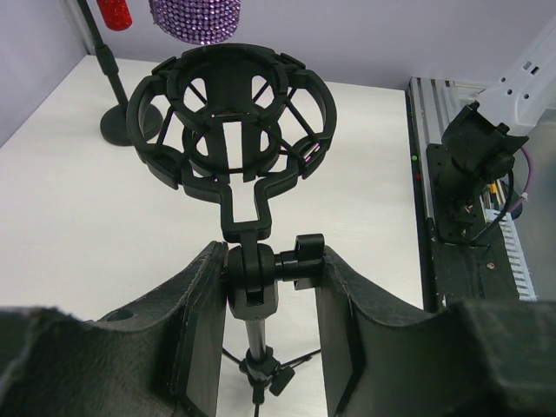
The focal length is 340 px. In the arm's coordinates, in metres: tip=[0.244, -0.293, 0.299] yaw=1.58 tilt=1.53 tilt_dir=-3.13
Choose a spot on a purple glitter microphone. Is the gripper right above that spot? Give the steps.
Purple glitter microphone: pixel (200, 22)
Going straight down, the gripper lands at: (271, 252)
Error right in the image ≈ -0.025 m
Error up in the image ≈ 0.063 m
Image right, in the arm's axes = (cos(yaw), sin(yaw)) = (cos(1.58), sin(1.58)) = (-0.009, 1.000)
Image up, in the arm's axes = (-sin(yaw), cos(yaw)) = (-1.000, -0.009)
Move = error right × image right + error up × image up = -0.025 × (-0.009, 1.000) + 0.063 × (-1.000, -0.009) = (-0.063, -0.026) m
New position = tip + move = (0.244, -0.293) + (-0.063, -0.026) = (0.181, -0.319) m
Length of the move = √((-0.063)² + (-0.026)²) = 0.068 m
Lined up (within 0.02 m)? 0.068 ≥ 0.02, so no
